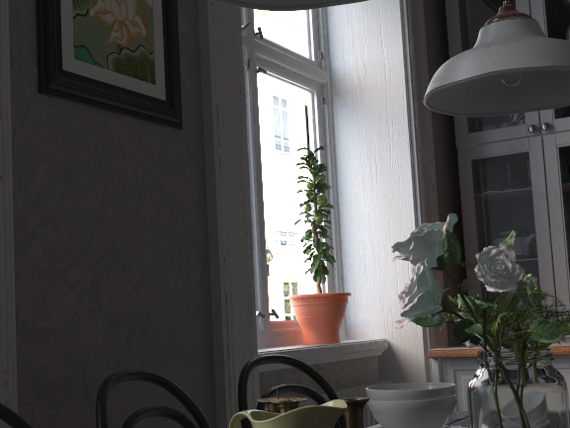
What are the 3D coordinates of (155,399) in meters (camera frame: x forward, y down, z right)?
(2.18, 0.47, -0.33)

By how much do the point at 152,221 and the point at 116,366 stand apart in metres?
0.39

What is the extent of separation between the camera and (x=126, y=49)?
87.7 inches

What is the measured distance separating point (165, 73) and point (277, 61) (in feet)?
4.55

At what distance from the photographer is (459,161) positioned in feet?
13.8

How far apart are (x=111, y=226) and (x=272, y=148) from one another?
8651 millimetres

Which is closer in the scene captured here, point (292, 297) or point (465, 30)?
point (292, 297)

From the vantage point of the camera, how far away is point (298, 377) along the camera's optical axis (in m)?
3.24

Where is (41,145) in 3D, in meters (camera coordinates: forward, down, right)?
(1.94, -0.15, -0.54)

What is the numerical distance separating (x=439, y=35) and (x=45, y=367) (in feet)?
9.97

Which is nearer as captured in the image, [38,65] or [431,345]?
[38,65]

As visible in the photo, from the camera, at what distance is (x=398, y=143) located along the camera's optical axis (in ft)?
12.7

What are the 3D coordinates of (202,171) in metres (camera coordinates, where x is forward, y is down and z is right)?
(2.47, -0.12, -0.23)

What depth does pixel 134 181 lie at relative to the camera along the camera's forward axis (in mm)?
2208

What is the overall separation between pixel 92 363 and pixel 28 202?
0.40 m

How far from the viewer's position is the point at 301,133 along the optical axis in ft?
37.5

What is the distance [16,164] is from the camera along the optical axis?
187cm

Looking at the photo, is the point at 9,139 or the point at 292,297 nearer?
the point at 9,139

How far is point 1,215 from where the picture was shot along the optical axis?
178 centimetres

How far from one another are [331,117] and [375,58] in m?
0.33

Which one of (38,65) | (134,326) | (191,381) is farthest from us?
(191,381)

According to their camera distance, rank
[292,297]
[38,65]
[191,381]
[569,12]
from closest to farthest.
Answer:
[38,65] → [191,381] → [292,297] → [569,12]

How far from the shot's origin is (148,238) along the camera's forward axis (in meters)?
2.23
